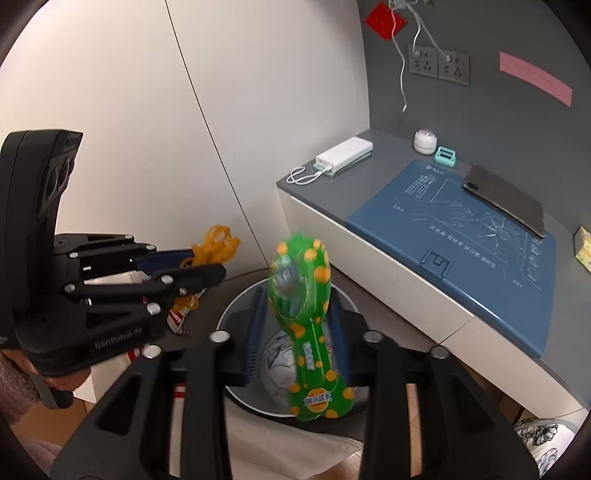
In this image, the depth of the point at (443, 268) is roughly 12.1 in.
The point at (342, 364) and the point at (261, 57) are 19.5 in apart.
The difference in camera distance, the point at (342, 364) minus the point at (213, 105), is -11.0 in.
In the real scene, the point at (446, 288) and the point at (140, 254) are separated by 15.3 in, point to point.
